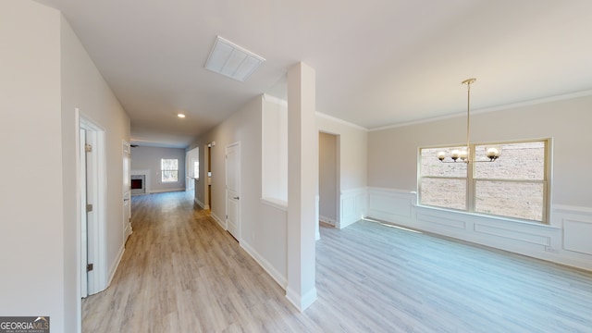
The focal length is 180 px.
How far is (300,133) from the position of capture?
73.9 inches

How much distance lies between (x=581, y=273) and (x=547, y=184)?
4.27 feet

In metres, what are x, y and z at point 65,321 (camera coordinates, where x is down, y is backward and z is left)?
(1.08, -1.22, 1.61)

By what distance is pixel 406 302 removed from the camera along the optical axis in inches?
77.5

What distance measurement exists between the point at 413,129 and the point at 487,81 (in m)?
2.05

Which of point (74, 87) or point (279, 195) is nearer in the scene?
point (74, 87)

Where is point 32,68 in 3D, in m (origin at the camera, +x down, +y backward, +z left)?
(-0.62, -1.12, 1.68)

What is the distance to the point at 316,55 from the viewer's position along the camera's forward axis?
5.81ft

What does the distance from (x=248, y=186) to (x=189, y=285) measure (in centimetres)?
152

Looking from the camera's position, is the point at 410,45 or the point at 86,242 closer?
the point at 410,45

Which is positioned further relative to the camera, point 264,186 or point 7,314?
point 264,186

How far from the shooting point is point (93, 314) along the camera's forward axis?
5.82 feet

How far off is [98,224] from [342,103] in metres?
3.83

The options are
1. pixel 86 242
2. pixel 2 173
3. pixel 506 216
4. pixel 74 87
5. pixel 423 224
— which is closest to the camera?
pixel 2 173

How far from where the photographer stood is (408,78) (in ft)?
7.30

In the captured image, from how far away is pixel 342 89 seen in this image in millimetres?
2586

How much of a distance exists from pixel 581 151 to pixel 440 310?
3.38 meters

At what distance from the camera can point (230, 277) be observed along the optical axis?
93.2 inches

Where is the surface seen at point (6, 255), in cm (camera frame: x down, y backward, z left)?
(54, -107, 175)

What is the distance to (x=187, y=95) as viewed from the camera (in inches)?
110

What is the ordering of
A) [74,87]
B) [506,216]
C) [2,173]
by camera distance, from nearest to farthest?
[2,173] < [74,87] < [506,216]

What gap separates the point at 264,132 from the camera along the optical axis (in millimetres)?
2699

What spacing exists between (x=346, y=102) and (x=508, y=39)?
1.83 meters
